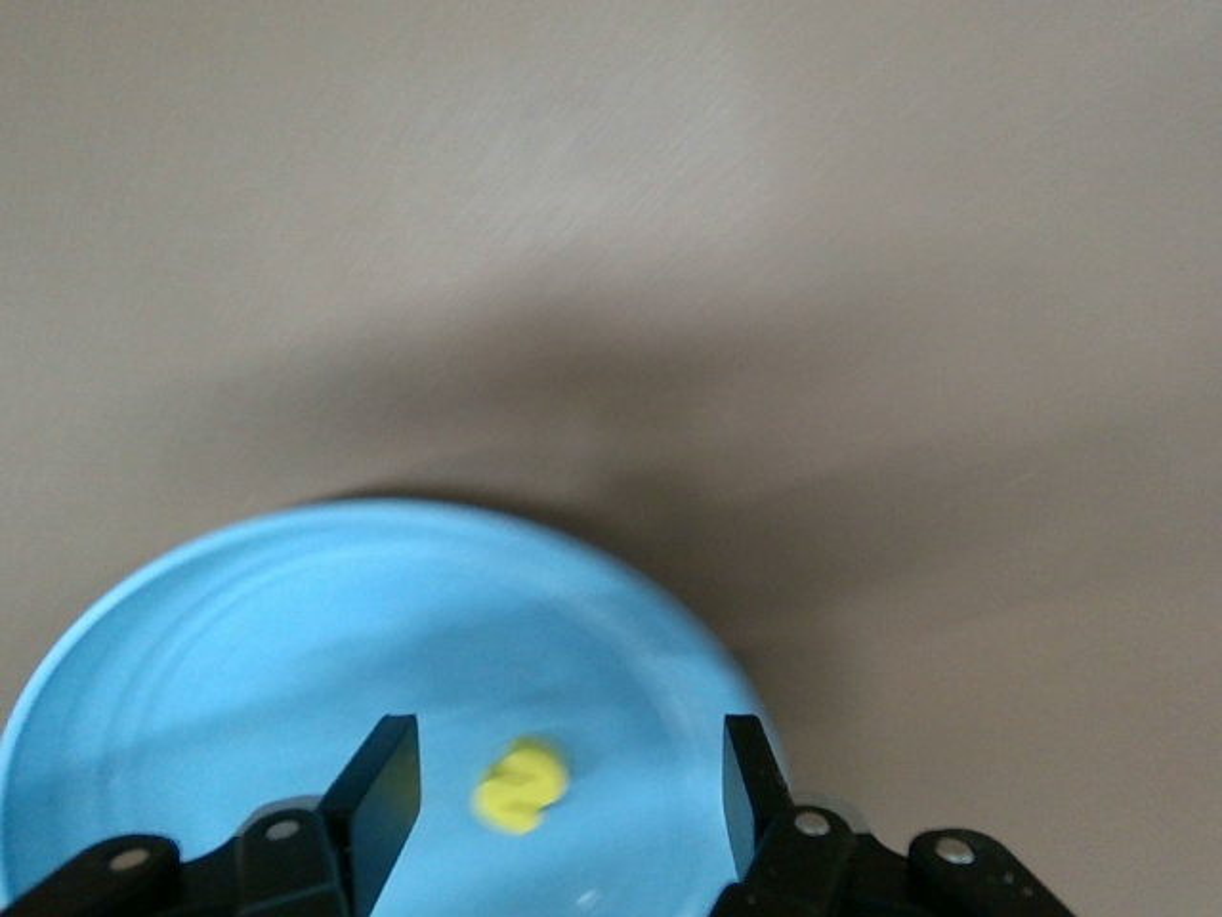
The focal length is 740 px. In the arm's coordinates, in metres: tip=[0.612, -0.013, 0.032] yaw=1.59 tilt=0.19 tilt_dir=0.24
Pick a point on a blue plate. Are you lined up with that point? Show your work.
Blue plate: at (214, 692)
Where the gripper would land: (572, 672)
Offset right in the picture ≈ -0.092 m
Offset up in the picture ≈ -0.001 m
Picture right, in the arm's axes = (cos(yaw), sin(yaw)) = (cos(1.59), sin(1.59)) = (-0.019, 1.000)
Picture up, in the arm's axes = (-sin(yaw), cos(yaw)) = (-1.000, -0.019)
Move = offset right × picture right + offset up × picture up = -0.092 × (-0.019, 1.000) + (-0.001) × (-1.000, -0.019) = (0.003, -0.092) m
Target = tip + move = (0.612, -0.013) + (0.003, -0.092) = (0.615, -0.105) m
Distance to move = √(0.003² + (-0.092)²) = 0.092 m
Lined up (within 0.02 m)? 0.092 ≥ 0.02, so no
